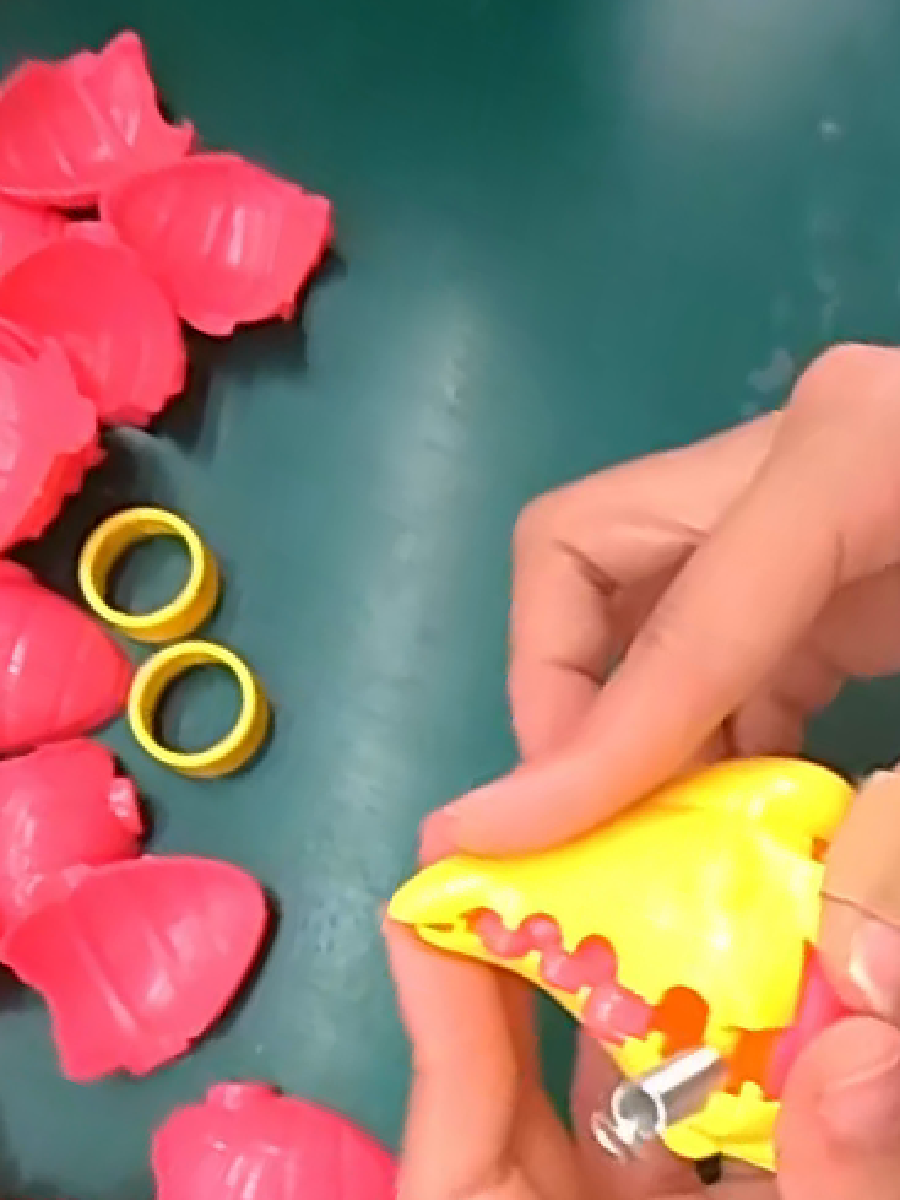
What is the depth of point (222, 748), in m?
0.273
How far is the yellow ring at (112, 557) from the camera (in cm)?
28.2
